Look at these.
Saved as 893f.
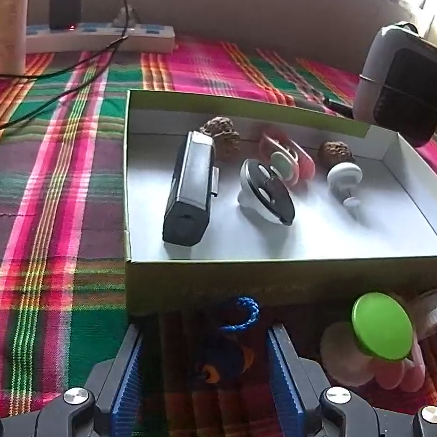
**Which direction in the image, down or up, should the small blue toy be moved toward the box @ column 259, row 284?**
up

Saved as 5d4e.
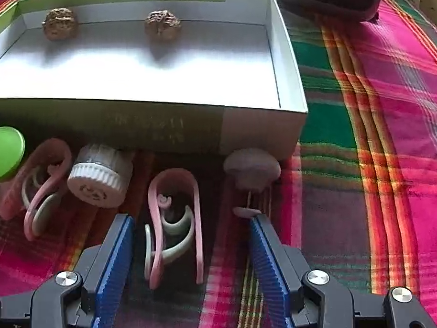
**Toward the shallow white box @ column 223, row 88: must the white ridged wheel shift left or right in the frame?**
right

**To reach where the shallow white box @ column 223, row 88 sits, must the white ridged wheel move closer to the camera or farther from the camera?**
farther

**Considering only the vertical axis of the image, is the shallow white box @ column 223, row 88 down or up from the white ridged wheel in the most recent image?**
up

